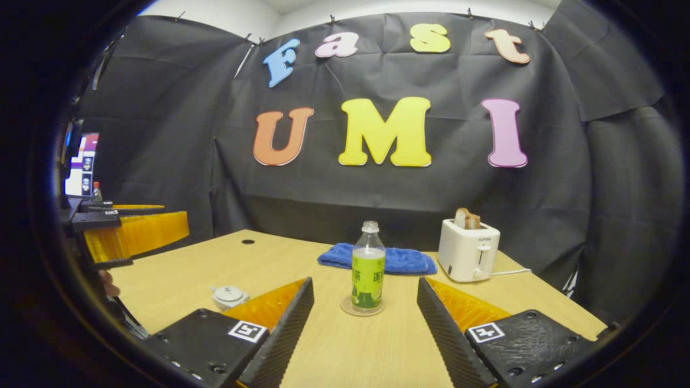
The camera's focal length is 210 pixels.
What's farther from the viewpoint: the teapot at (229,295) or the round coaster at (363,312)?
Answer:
The round coaster.
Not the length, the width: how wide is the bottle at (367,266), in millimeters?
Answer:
Around 57mm.
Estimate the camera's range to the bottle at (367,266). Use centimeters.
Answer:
Around 34.7cm.
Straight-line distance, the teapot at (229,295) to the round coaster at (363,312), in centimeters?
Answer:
Around 26.2cm.
